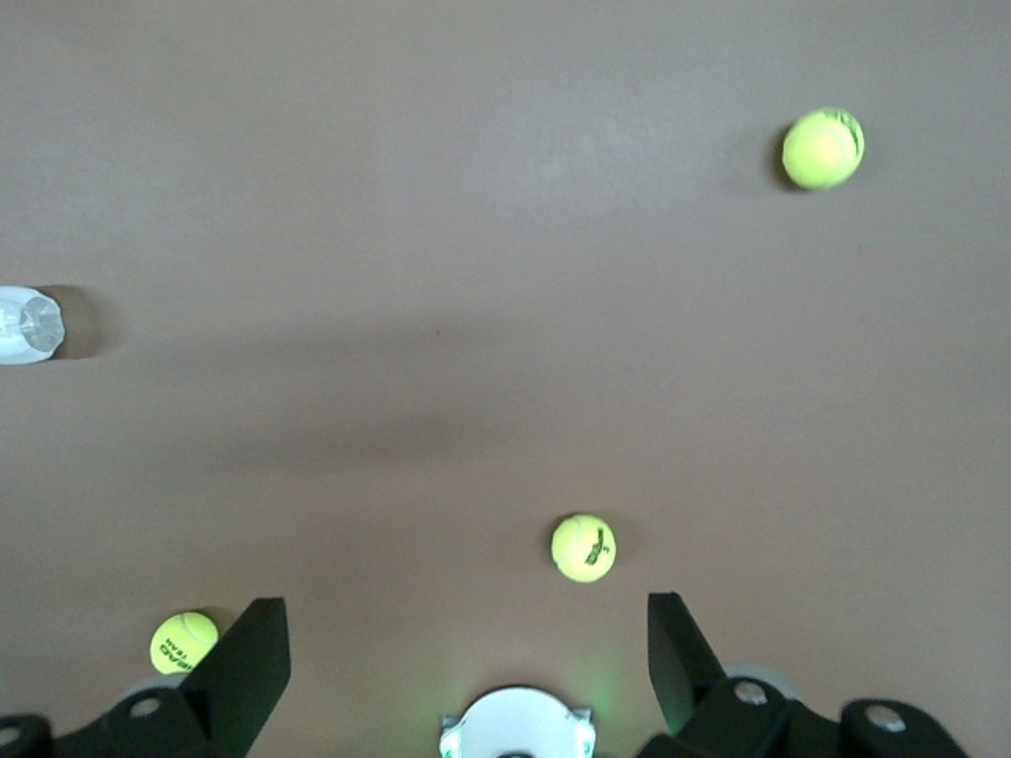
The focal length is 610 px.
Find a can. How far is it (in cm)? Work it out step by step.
Location: (29, 326)
Endpoints: (33, 288), (33, 362)
Size in pixels = 362 − 288 = 74 px
Real size ≈ 7.2 cm
Distance = focal length × real size / size in pixels = 610 × 7.2 / 74 = 59.4 cm
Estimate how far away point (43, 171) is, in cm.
59.0
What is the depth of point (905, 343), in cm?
63.5
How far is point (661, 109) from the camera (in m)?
0.578
